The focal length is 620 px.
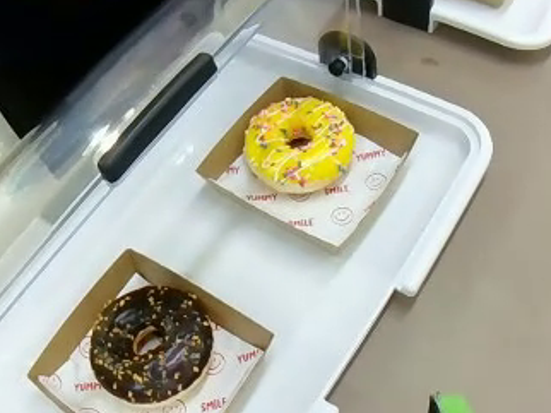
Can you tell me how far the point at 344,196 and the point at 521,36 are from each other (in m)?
0.253

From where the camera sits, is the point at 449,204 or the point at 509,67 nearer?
the point at 449,204

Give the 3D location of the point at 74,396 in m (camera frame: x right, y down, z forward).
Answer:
(-0.151, 0.143, 0.436)

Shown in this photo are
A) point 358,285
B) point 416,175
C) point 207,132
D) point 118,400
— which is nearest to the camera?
point 118,400

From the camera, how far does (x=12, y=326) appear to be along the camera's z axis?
1.556ft

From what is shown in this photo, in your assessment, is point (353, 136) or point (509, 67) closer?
point (353, 136)

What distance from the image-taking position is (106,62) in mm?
412

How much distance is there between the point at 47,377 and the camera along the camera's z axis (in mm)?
441

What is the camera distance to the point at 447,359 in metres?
0.434

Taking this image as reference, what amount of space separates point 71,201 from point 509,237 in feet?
1.125

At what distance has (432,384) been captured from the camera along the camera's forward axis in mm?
425

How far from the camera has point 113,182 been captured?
1.041 ft

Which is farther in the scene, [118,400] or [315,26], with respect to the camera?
[315,26]

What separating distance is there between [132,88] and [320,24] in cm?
27.1

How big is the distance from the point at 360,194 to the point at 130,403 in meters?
0.249

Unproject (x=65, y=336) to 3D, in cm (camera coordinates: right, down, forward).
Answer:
(-16.1, 10.0, 45.1)

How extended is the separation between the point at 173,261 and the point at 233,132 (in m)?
0.123

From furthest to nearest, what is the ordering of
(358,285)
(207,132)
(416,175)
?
(207,132) > (416,175) > (358,285)

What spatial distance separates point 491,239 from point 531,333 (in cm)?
8.5

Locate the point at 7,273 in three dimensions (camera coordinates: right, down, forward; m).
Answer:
(-0.143, 0.035, 0.309)

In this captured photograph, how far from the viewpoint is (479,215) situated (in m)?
0.496

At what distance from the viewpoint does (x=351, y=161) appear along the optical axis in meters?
0.534

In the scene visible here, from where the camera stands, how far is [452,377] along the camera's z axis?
42.5 cm
